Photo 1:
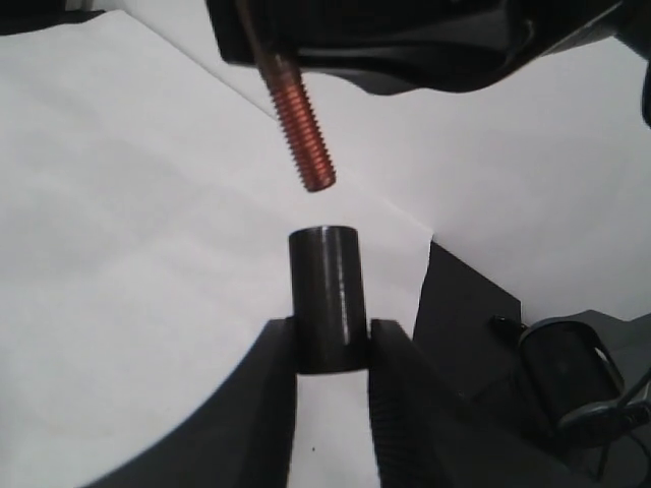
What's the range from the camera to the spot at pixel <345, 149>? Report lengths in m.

0.700 m.

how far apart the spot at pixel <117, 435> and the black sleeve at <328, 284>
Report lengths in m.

0.290 m.

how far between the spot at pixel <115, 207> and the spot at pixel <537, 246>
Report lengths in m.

0.520 m.

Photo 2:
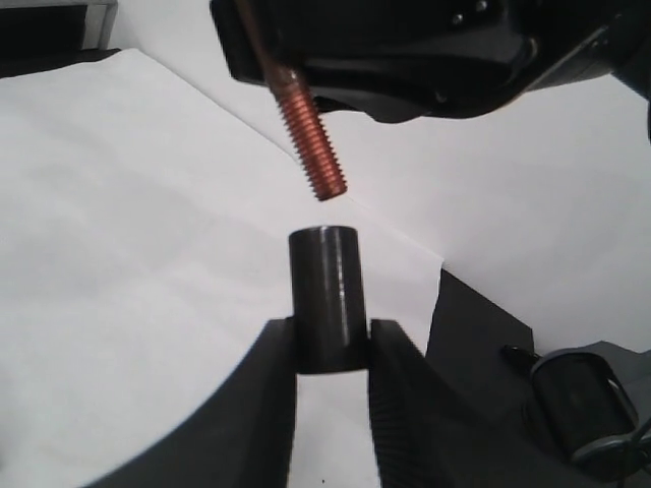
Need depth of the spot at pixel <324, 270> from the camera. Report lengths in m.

0.115 m.

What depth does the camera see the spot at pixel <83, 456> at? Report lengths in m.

0.327 m.

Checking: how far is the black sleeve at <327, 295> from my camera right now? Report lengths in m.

0.115 m.

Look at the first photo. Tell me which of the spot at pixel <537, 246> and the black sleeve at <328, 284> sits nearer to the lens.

The black sleeve at <328, 284>.

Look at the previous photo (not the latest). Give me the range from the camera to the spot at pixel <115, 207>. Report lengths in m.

0.472 m.

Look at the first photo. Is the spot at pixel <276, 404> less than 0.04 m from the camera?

No.

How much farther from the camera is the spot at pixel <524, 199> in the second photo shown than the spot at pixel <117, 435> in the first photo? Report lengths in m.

0.301 m.

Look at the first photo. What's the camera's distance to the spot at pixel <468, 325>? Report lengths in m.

0.616 m.

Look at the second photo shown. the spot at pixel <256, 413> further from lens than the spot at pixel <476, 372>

No.

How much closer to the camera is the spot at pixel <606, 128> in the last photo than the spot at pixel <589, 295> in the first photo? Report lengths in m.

0.113 m.

